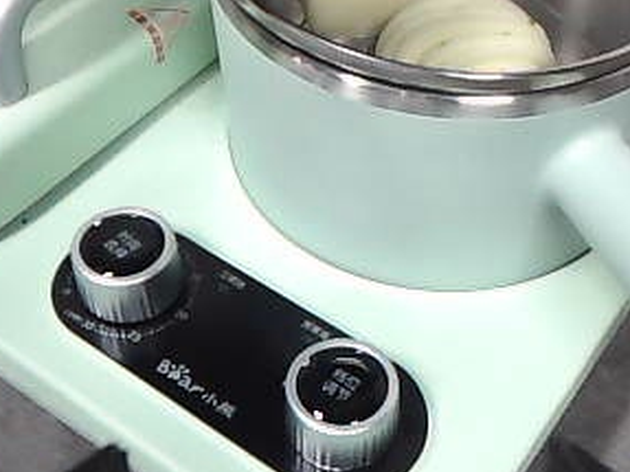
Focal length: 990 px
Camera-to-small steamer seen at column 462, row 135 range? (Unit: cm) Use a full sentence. The estimated depth of the small steamer seen at column 462, row 135 from the camera is 27.0 centimeters.
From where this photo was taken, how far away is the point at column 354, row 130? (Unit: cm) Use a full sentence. The range from the camera to the point at column 354, row 130 is 28.1 centimeters.
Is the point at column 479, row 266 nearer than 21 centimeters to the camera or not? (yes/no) no
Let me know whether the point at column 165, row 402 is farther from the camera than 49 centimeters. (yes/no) no
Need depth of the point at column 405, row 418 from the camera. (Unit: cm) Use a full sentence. Relative to the camera, the point at column 405, row 418 sits at a depth of 28.9 centimeters.
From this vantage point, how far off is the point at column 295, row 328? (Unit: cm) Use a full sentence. The point at column 295, row 328 is at a depth of 31.2 centimeters.
